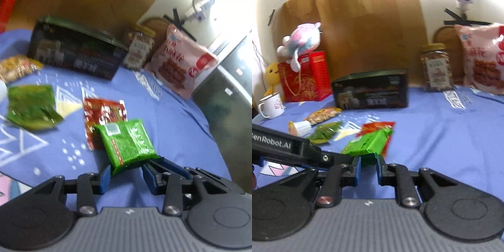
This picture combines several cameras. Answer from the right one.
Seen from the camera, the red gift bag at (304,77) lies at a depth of 473mm.
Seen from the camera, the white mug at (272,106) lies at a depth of 412mm.
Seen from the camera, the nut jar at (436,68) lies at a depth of 380mm.
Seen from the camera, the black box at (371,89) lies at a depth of 335mm.
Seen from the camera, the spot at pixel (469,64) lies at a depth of 361mm.
